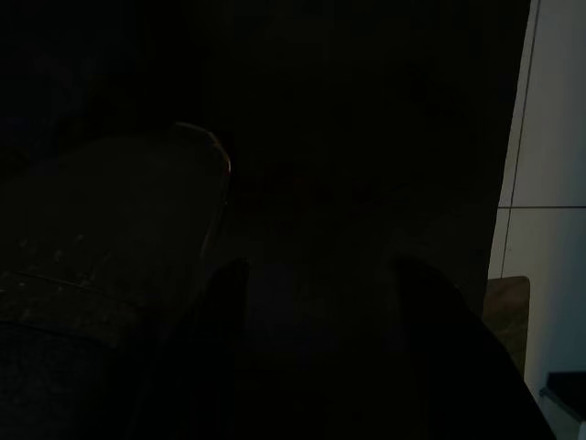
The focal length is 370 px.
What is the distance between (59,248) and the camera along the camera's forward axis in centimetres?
9.0

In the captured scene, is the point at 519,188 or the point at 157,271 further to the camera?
the point at 519,188

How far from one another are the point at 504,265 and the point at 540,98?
0.391 m

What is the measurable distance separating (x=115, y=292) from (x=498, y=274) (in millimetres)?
982

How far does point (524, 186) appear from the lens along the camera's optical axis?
0.836 metres

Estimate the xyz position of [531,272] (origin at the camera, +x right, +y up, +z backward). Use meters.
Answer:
(0.607, -0.163, -0.909)

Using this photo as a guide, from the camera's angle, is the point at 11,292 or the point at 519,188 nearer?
the point at 11,292

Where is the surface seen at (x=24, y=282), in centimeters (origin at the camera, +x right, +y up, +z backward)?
(-6.1, -1.7, -8.3)

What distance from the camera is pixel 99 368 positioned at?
0.271ft

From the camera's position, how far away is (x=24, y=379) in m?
0.077

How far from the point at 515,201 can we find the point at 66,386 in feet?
3.140

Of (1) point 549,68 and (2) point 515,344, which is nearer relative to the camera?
(1) point 549,68

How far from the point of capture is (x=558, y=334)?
3.128ft

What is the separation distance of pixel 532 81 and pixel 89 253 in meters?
0.893

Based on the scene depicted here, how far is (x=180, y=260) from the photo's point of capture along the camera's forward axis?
0.374 feet

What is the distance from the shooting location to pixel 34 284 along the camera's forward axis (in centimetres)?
8.3

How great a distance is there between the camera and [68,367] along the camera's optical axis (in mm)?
80

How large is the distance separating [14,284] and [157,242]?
0.116 ft

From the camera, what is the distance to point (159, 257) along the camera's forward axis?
105mm

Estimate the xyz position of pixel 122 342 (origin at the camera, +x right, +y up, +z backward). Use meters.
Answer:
(-0.040, -0.032, -0.085)

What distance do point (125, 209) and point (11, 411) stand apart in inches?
2.17

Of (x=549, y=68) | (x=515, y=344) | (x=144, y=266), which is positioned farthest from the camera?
(x=515, y=344)

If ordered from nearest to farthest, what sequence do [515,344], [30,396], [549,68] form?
[30,396] → [549,68] → [515,344]
